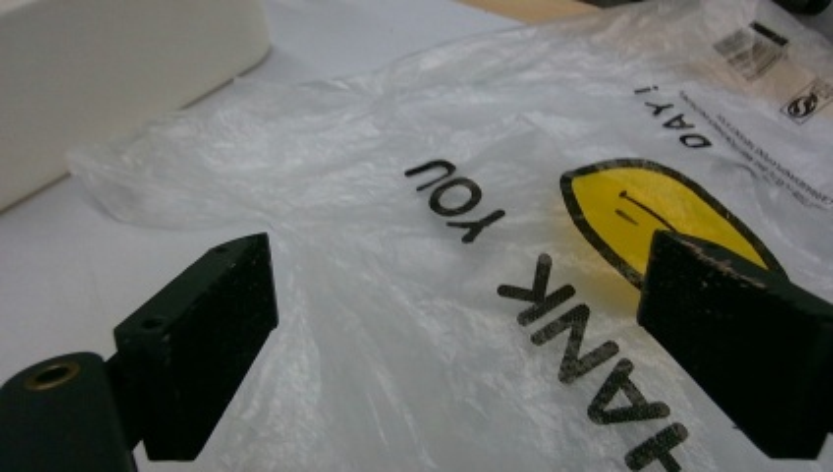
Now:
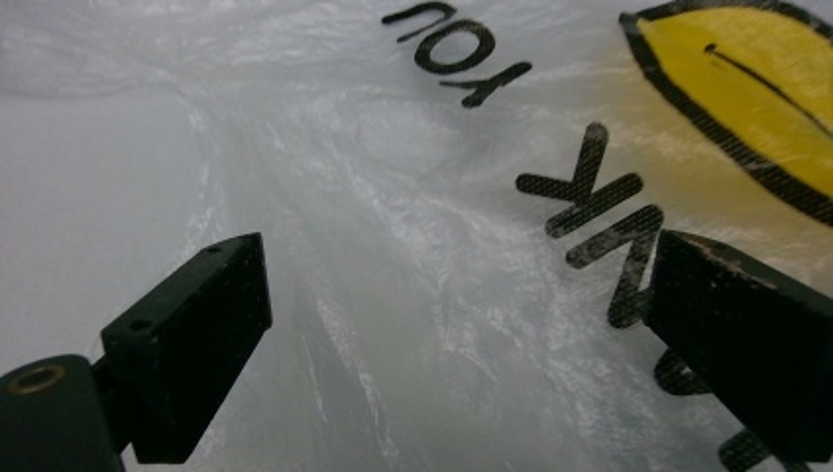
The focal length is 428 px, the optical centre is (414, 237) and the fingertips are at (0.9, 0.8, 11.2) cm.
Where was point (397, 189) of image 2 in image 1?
[421, 294]
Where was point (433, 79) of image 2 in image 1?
[442, 220]
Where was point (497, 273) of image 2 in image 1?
[487, 349]
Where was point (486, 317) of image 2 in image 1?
[481, 378]
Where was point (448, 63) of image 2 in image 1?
[452, 208]
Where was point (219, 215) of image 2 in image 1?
[302, 311]
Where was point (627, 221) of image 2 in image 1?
[568, 314]
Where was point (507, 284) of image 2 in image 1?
[494, 356]
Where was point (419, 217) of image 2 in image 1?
[436, 312]
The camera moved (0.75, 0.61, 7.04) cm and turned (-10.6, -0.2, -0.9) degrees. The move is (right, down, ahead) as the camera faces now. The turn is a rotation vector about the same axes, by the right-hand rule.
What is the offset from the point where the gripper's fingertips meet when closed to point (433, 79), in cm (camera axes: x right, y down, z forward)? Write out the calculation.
In image 1: (442, 220)
Lens distortion: small
Without the rotation = (442, 220) rotated by (10.6, 0.2, 0.9) degrees = (445, 140)
Shift in y = 140 - 79 = 61 px
Pixels from centre = 140 - 237 = -97 px
Depth = (focal length * move down - pixels from centre * move ahead) / shift = (428 * 0.61 - (-97) * 7.04) / 61 = (261.08 - (-682.88)) / 61 = 943.96 / 61 = 15.5 cm
Right of the camera = (x - centre x) * depth / focal length = (433 - 414) * 15.5 / 428 = 0.7 cm
Down from the camera = (y - centre y) * depth / focal length = (79 - 237) * 15.5 / 428 = -5.7 cm
From the fingertips = (right, down, depth) - fingertips = (0.7, -5.7, 15.5) - (0.9, 0.8, 11.2) = (-0.2, -6.5, 4.3) cm
Would the fingertips close on that exact spot? no
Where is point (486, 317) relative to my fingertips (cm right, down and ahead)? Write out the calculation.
In image 1: (481, 378)
Lens distortion: small, but the point shifts too little to triangulate reliably
Estimated depth ~ 11.8 cm
Right of the camera = (x - centre x) * depth / focal length = (486 - 414) * 11.8 / 428 = 2.0 cm
Down from the camera = (y - centre y) * depth / focal length = (317 - 237) * 11.8 / 428 = 2.2 cm
From the fingertips = (right, down, depth) - fingertips = (2.0, 2.2, 11.8) - (0.9, 0.8, 11.2) = (1.1, 1.4, 0.6) cm
Would the fingertips close on that exact spot? maybe
